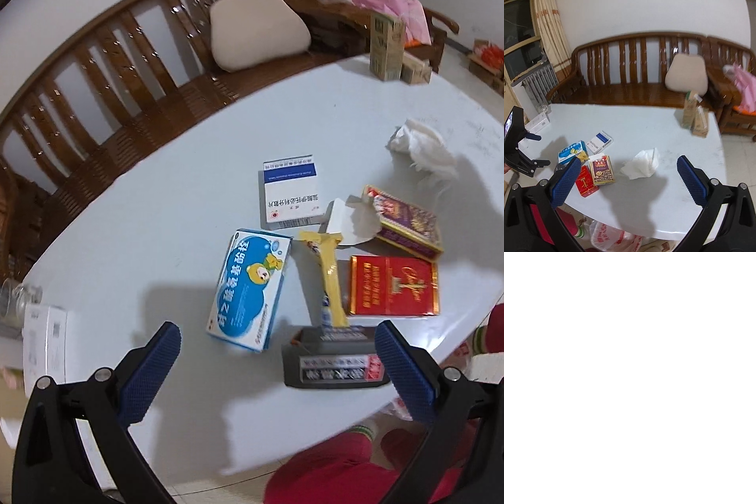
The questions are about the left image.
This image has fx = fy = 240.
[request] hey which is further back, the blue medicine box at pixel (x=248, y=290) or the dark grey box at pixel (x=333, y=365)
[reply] the blue medicine box
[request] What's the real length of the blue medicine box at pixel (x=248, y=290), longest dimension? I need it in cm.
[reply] approx. 11.7 centimeters
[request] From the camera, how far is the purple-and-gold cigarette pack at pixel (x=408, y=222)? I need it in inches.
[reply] approx. 7.9 inches
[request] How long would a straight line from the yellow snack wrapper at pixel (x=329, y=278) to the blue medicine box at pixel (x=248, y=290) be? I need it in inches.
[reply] approx. 3.1 inches
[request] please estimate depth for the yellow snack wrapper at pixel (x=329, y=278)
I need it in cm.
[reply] approx. 19.9 centimeters
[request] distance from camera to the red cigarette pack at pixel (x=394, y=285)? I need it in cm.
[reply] approx. 20.1 centimeters
